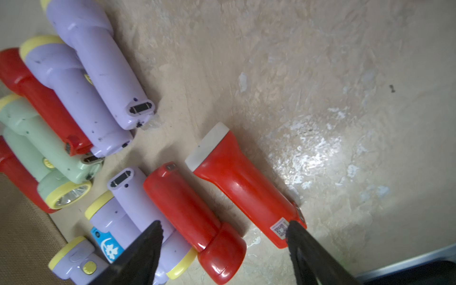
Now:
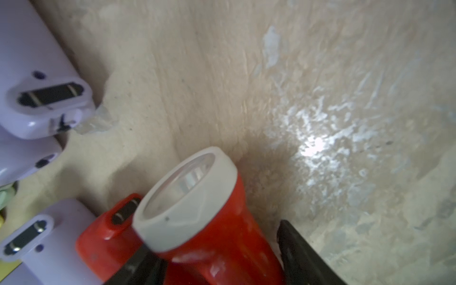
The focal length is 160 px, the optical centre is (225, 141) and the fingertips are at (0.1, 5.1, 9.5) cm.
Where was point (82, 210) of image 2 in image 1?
[142, 172]
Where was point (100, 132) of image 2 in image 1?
[154, 128]
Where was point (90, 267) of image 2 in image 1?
[150, 197]
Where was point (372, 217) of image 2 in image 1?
[310, 177]
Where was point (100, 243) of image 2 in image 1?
[159, 180]
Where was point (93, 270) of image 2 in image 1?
[152, 198]
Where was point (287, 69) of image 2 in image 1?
[252, 92]
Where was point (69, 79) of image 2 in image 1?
[146, 100]
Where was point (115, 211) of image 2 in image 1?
[166, 165]
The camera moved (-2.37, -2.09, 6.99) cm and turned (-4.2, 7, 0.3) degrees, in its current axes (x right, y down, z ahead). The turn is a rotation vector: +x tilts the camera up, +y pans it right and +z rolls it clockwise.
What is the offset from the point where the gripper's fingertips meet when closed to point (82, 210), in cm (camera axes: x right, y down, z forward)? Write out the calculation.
Match in image 1: (142, 172)
Lens distortion: small
With the camera's turn undone = (142, 172) rotated by (4.2, -7, -0.3) degrees = (117, 162)
Disparity in y = 162 - 210 = -48 px
Pixels from centre = 162 - 141 = 21 px
Depth = (focal length · move down - pixels from centre · move ahead) / disparity = (160 · (-2.09) - 21 · 6.99) / (-48) = (-334.4 - 146.79) / (-48) = -481.19 / (-48) = 10.0 cm
Right of the camera ≈ -9.0 cm
Down from the camera ≈ 4.0 cm
From the fingertips = (right, down, depth) - fingertips = (-9.0, 4.0, 10.0) - (0.1, 5.1, 9.5) = (-9.1, -1.1, 0.5) cm
Between the fingers? no
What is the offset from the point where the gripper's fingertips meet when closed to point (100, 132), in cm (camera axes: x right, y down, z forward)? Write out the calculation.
Match in image 1: (154, 128)
Lens distortion: small
With the camera's turn undone = (154, 128) rotated by (4.2, -7, -0.3) degrees = (128, 115)
Disparity in x = 128 - 100 = 28 px
Pixels from centre = 128 - 225 = -97 px
Depth = (focal length · move right - pixels from centre · move ahead) / disparity = (160 · (-2.37) - (-97) · 6.99) / 28 = (-379.2 - (-678.03)) / 28 = 298.83 / 28 = 10.7 cm
Right of the camera = (x - centre x) · depth / focal length = (100 - 225) · 10.7 / 160 = -8.4 cm
Down from the camera = (y - centre y) · depth / focal length = (132 - 141) · 10.7 / 160 = -0.6 cm
From the fingertips = (right, down, depth) - fingertips = (-8.4, -0.6, 10.7) - (0.1, 5.1, 9.5) = (-8.5, -5.7, 1.2) cm
Between the fingers? no
